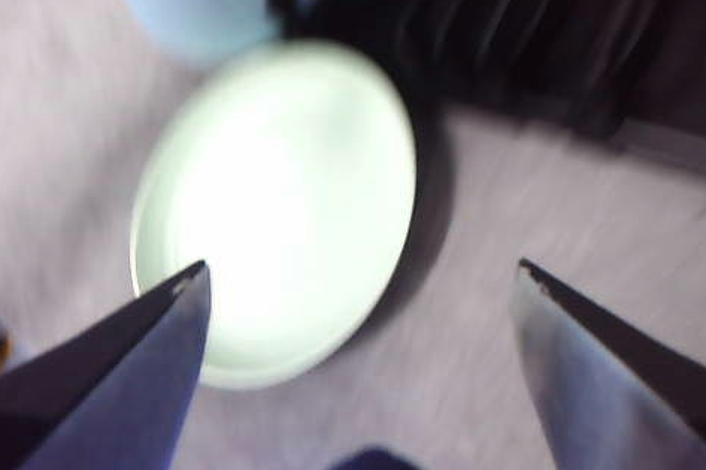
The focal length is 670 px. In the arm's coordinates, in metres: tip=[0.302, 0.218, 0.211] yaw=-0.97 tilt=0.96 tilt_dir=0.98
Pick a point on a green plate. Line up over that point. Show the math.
Green plate: at (281, 172)
Where the gripper would land: (578, 405)
Gap right in the picture ≈ -0.163 m
Gap up in the picture ≈ 0.147 m
Picture right, in the arm's axes = (cos(yaw), sin(yaw)) = (cos(-0.97), sin(-0.97)) = (0.565, -0.825)
Picture up, in the arm's axes = (-sin(yaw), cos(yaw)) = (0.825, 0.565)
Move = gap right × picture right + gap up × picture up = -0.163 × (0.565, -0.825) + 0.147 × (0.825, 0.565) = (0.029, 0.218) m
Goal = tip + move = (0.302, 0.218) + (0.029, 0.218) = (0.331, 0.436) m
Length of the move = √(0.029² + 0.218²) = 0.220 m
Already lined up (within 0.02 m)? 0.220 ≥ 0.02, so no
